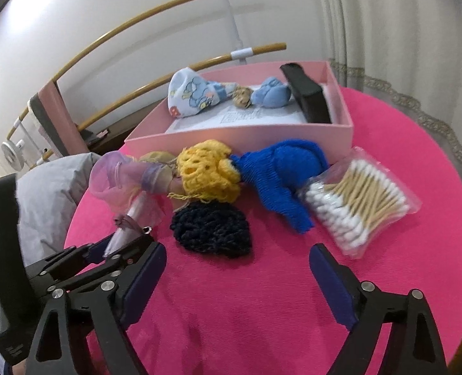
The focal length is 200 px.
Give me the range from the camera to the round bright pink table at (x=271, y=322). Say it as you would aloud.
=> Eleven centimetres
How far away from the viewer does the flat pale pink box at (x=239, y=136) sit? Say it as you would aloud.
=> Nineteen centimetres
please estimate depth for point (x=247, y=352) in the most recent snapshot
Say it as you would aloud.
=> Ten centimetres
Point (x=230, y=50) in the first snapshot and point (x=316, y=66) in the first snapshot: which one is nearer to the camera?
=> Point (x=316, y=66) in the first snapshot
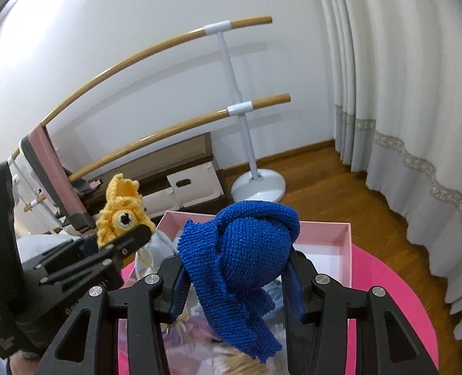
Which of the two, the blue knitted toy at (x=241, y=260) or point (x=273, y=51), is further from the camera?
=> Point (x=273, y=51)
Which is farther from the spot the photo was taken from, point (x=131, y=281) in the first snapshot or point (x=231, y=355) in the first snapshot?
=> Point (x=231, y=355) in the first snapshot
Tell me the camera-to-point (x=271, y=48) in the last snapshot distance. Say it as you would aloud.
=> One hundred seven centimetres
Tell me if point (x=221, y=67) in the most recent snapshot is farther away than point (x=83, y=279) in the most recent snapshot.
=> Yes
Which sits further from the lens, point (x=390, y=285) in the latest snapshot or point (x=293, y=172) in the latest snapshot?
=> Point (x=293, y=172) in the latest snapshot
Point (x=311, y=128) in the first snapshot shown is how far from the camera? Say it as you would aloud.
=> Sixteen centimetres
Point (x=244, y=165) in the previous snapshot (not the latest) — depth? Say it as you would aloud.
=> Sixteen centimetres
